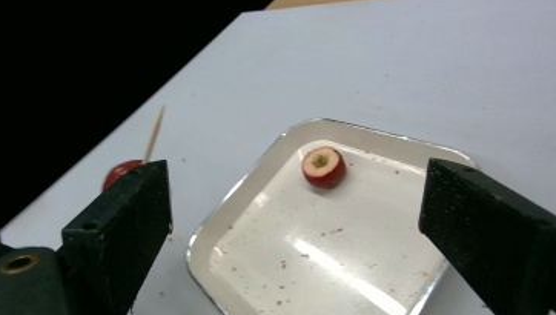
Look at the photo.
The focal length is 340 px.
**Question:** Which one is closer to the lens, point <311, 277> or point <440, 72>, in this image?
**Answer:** Point <311, 277>

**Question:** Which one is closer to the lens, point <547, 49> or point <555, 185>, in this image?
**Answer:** Point <555, 185>

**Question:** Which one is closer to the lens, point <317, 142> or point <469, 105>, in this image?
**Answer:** Point <469, 105>

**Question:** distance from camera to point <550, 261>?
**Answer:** Approximately 2.5 inches

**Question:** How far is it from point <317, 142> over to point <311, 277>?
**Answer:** Approximately 4.5 inches

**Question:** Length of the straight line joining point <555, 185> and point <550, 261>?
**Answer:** Approximately 5.6 inches

